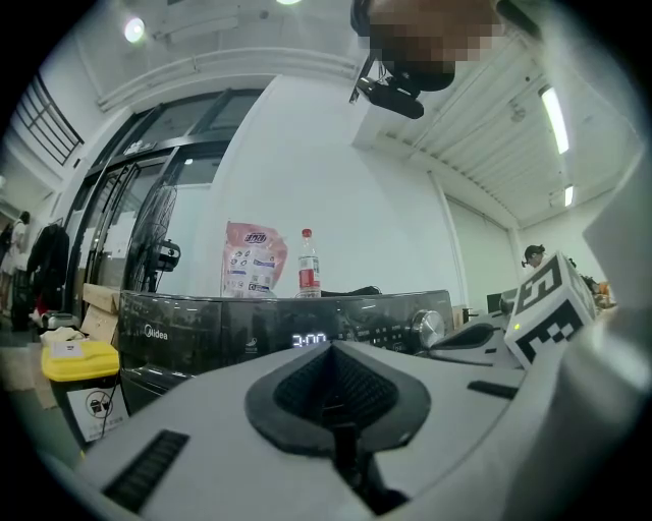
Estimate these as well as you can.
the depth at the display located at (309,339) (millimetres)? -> 163
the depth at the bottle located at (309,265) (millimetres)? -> 447
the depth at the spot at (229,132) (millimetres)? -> 1348
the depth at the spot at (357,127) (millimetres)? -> 1211
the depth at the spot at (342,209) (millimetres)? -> 1152
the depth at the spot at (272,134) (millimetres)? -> 1183
